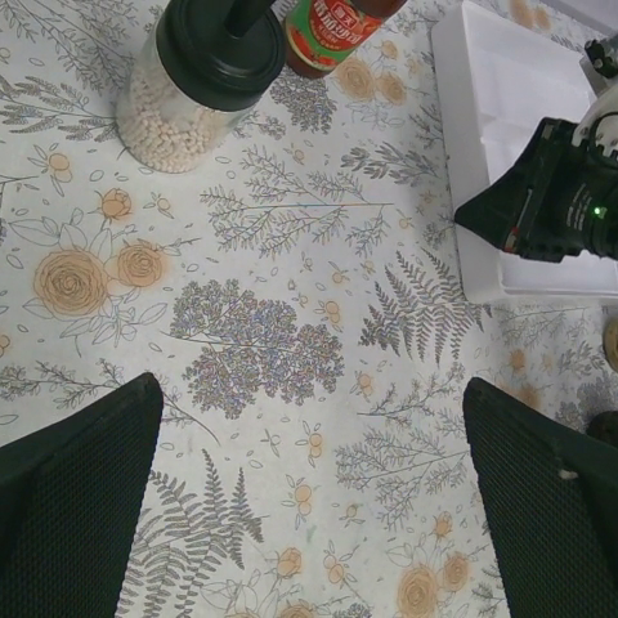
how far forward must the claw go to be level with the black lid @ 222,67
182 mm
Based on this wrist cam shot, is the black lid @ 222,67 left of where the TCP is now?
yep
